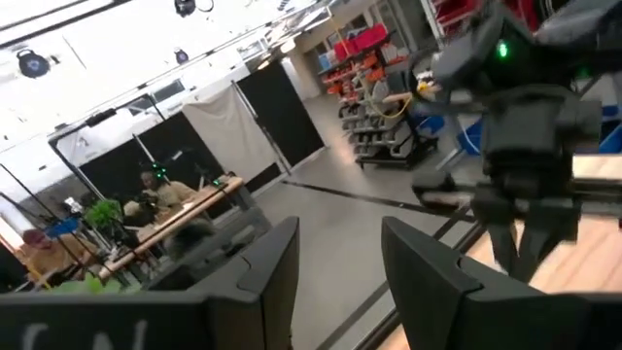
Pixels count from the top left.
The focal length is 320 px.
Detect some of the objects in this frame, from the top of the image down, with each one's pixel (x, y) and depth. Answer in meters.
1. red storage bin: [377, 33]; 2.765 m
2. red storage bin: [344, 49]; 2.829 m
3. black stage light: [181, 56]; 4.243 m
4. blue plastic bin: [324, 60]; 3.294 m
5. black stage light: [32, 65]; 3.339 m
6. black partition panel: [277, 105]; 4.860 m
7. blue plastic bin: [432, 124]; 3.287 m
8. metal shelving rack: [375, 138]; 3.269 m
9. green potted plant: [102, 216]; 2.269 m
10. wooden table: [149, 236]; 2.428 m

